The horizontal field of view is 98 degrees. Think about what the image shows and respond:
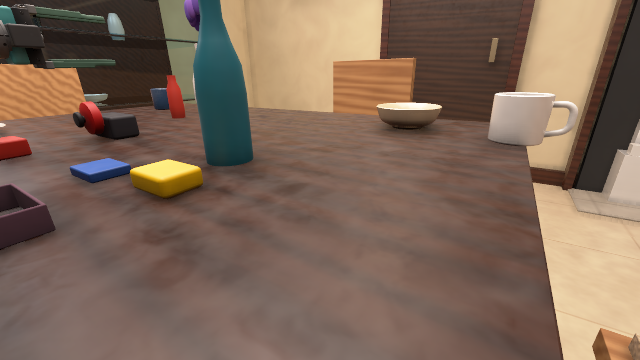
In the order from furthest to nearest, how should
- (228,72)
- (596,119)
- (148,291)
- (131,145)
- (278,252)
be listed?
(596,119), (131,145), (228,72), (278,252), (148,291)

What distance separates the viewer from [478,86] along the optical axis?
233.9cm

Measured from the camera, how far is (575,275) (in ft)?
4.230

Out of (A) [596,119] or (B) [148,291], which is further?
(A) [596,119]

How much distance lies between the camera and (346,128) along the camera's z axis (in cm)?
68.7

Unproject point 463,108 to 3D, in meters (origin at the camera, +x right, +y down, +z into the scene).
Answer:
(1.251, -0.623, 2.447)

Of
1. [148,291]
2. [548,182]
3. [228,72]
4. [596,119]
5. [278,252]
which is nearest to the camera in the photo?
[148,291]

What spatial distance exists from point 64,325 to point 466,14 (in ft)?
9.275

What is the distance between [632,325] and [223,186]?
1.538 meters

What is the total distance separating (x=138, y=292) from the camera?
175 mm

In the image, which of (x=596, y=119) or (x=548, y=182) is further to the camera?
(x=548, y=182)

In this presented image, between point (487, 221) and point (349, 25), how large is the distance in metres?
3.046

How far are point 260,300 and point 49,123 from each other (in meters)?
1.066

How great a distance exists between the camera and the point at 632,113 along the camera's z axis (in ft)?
6.225

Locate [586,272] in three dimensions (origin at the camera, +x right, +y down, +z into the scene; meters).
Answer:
(1.241, 0.431, 1.307)

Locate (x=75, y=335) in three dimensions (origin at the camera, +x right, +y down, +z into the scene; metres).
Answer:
(-0.128, 0.081, 0.147)

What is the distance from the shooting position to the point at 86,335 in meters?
0.147

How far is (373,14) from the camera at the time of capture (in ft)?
8.806

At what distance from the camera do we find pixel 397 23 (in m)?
2.523

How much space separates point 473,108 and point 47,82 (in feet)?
9.268

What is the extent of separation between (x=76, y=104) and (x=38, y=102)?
142 mm

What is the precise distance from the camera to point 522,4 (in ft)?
6.697

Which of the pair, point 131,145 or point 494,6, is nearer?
point 131,145
